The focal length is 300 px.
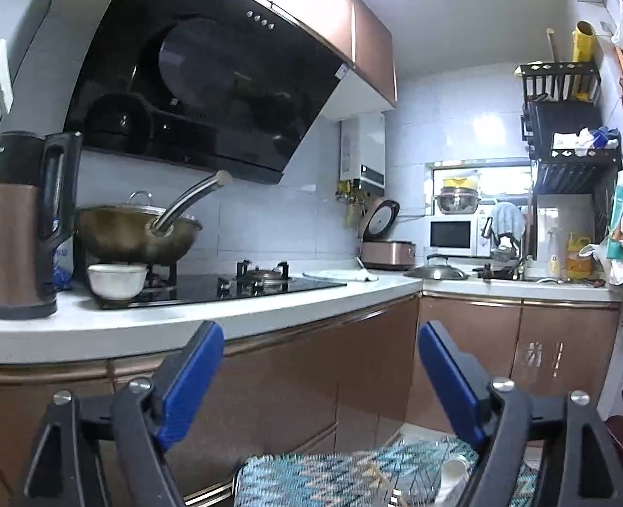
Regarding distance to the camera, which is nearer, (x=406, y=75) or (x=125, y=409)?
(x=125, y=409)

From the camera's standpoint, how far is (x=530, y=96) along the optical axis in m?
0.967

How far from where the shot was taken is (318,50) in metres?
0.883

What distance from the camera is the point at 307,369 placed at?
657 millimetres

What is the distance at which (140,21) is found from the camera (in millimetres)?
489

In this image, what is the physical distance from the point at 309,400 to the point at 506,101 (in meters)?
1.919

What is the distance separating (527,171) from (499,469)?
192.6 centimetres

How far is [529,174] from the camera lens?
1396mm

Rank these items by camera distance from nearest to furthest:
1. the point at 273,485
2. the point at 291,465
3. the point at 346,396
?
the point at 273,485 < the point at 291,465 < the point at 346,396

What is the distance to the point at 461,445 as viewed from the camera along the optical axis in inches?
20.84

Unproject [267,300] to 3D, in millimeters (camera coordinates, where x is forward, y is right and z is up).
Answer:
(636, -96, -101)

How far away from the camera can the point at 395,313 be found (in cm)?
101.5

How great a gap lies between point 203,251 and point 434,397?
1164 millimetres

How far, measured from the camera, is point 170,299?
1.680ft

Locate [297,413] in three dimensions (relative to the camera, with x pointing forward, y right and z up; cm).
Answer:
(63.9, -3.5, -38.0)

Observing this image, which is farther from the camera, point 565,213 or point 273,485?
point 565,213

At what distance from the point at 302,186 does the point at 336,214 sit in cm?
30.9

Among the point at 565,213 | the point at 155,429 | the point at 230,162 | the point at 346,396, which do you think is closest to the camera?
the point at 155,429

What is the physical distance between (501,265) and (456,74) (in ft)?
4.251

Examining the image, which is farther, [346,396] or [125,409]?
[346,396]

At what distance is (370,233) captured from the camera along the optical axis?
1.767m

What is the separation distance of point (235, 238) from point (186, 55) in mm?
729

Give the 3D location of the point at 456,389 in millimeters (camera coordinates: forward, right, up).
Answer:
(80, 46, -44)
